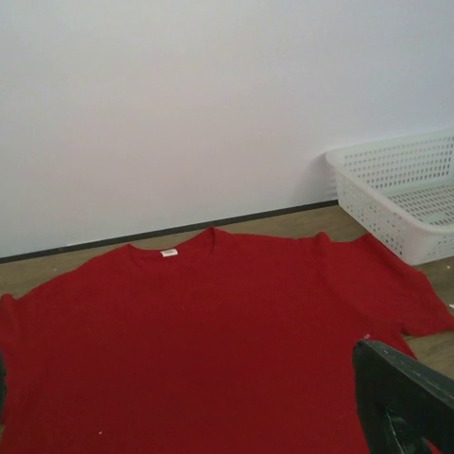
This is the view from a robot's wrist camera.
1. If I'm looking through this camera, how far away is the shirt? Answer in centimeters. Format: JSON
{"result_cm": 47.8}
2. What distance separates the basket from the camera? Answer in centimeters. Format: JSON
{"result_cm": 75.1}
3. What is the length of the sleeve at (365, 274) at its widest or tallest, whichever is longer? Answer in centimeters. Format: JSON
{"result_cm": 21.8}
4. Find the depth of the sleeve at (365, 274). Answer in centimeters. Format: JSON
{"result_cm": 56.6}
